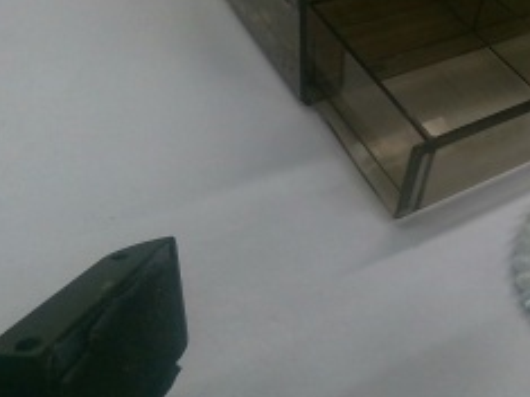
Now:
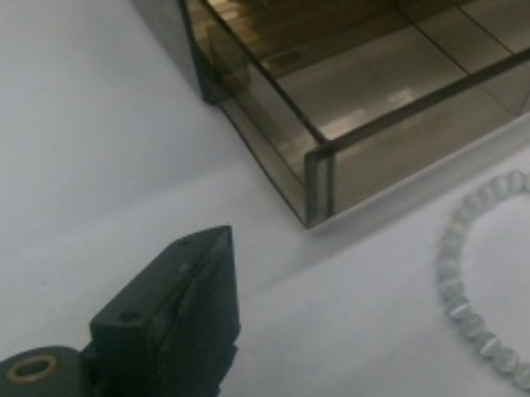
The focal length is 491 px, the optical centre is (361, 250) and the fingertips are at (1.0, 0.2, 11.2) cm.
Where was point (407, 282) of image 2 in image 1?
[483, 273]
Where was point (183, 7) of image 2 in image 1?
[302, 15]
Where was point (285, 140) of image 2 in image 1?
[374, 139]
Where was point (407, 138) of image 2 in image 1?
[484, 146]
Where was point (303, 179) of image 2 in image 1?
[399, 172]
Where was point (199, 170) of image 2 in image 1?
[294, 162]
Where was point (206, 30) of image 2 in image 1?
[315, 36]
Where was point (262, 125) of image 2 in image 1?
[353, 125]
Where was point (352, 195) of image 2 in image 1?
[437, 192]
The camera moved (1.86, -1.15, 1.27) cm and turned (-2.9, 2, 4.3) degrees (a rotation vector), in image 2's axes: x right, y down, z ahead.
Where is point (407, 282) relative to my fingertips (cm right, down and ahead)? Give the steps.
Match in image 1: (483, 273)
Lens distortion: small
Corrected for the turn = (483, 273) rotated by (2.9, -2, -4.3) degrees = (465, 240)
Disparity in x = 465 - 407 = 58 px
Pixels from centre = 465 - 361 = 104 px
Depth = (focal length × move right - pixels from centre × move ahead) / disparity = (491 × 1.86 - 104 × 1.27) / 58 = (913.26 - 132.08) / 58 = 781.18 / 58 = 13.5 cm
Right of the camera = (x - centre x) × depth / focal length = (407 - 361) × 13.5 / 491 = 1.3 cm
Down from the camera = (y - centre y) × depth / focal length = (282 - 250) × 13.5 / 491 = 0.9 cm
Offset = (right, down, depth) - fingertips = (1.3, 0.9, 13.5) - (1.0, 0.2, 11.2) = (0.3, 0.7, 2.3) cm
Would closing now pinch that exact spot? no
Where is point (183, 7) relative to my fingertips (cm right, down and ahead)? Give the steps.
Match in image 1: (302, 15)
Lens distortion: small
Corrected for the turn = (302, 15) rotated by (2.9, -2, -4.3) degrees = (264, -12)
Disparity in x = 264 - 183 = 81 px
Pixels from centre = 264 - 361 = -97 px
Depth = (focal length × move right - pixels from centre × move ahead) / disparity = (491 × 1.86 - (-97) × 1.27) / 81 = (913.26 - (-123.19)) / 81 = 1036.45 / 81 = 12.8 cm
Right of the camera = (x - centre x) × depth / focal length = (183 - 361) × 12.8 / 491 = -4.6 cm
Down from the camera = (y - centre y) × depth / focal length = (7 - 250) × 12.8 / 491 = -6.3 cm
Offset = (right, down, depth) - fingertips = (-4.6, -6.3, 12.8) - (1.0, 0.2, 11.2) = (-5.6, -6.5, 1.6) cm
Would closing now pinch that exact spot? no
